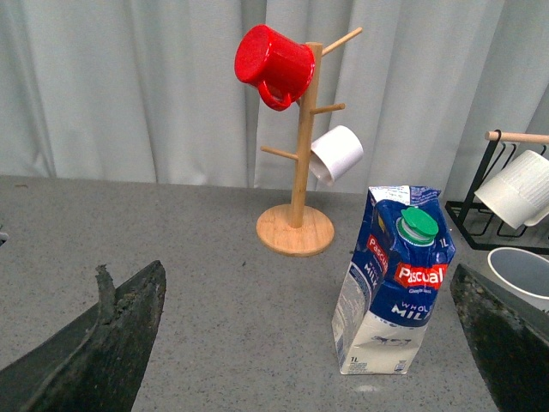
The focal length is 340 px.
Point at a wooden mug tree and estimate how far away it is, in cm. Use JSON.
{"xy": [294, 229], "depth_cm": 57.1}
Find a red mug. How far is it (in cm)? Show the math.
Pixel: (273, 63)
Endpoints: (237, 51), (307, 86)
Span in pixels = sqrt((307 - 237)^2 + (86 - 51)^2) = 78 px
Actual span ≈ 9.3 cm
Distance = focal length * actual span / span in pixels = 340 * 9.3 / 78 = 40.5 cm
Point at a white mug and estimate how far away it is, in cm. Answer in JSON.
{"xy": [515, 193], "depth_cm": 50.5}
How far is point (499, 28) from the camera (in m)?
0.56
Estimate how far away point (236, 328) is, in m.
0.42
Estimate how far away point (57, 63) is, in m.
0.56
